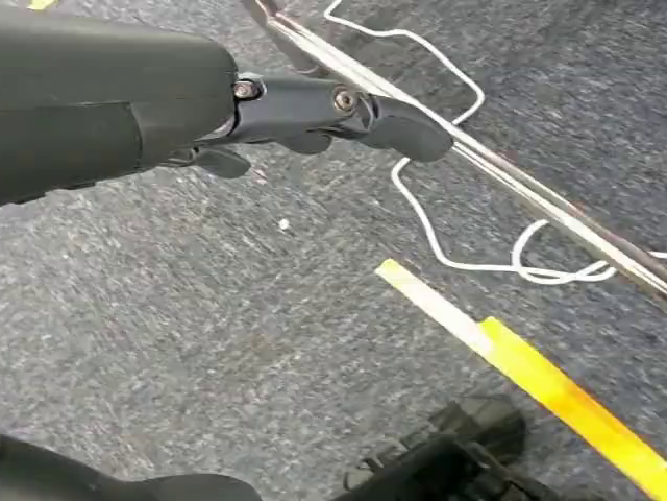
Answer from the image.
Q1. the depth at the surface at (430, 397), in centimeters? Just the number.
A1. 42

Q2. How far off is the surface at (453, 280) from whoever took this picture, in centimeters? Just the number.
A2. 44

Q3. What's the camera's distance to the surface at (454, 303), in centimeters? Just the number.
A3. 44

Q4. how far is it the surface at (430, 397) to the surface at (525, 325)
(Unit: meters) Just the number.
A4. 0.11

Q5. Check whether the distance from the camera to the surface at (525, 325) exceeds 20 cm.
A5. Yes

